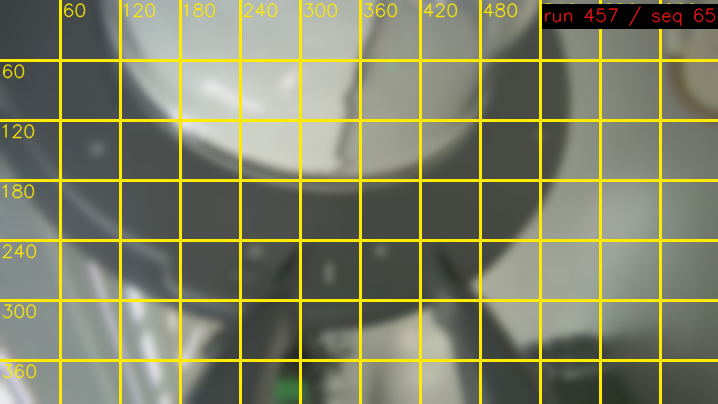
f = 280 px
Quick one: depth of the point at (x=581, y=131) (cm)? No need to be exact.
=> 56
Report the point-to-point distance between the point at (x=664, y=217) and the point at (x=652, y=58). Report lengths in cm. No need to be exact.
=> 25
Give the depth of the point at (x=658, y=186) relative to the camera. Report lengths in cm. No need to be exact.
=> 41
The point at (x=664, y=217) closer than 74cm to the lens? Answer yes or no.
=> yes
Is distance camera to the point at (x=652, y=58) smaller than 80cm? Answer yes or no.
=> yes
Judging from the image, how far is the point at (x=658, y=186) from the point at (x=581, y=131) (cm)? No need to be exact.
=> 20
